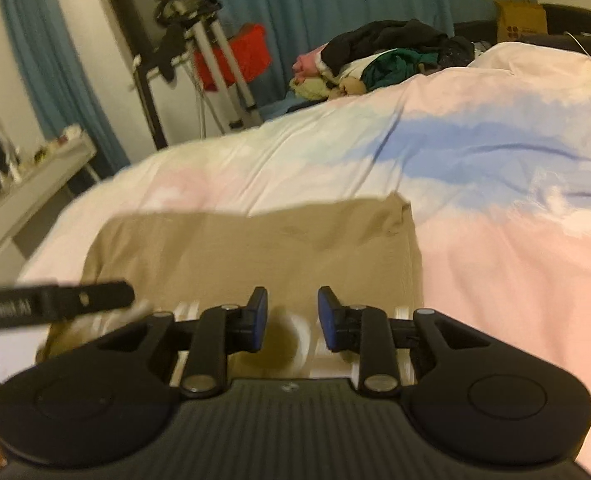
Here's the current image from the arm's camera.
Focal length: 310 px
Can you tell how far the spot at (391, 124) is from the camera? 392 mm
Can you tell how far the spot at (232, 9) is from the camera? 1141 mm
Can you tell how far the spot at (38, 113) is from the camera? 1347 mm
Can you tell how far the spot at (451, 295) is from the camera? 192 mm
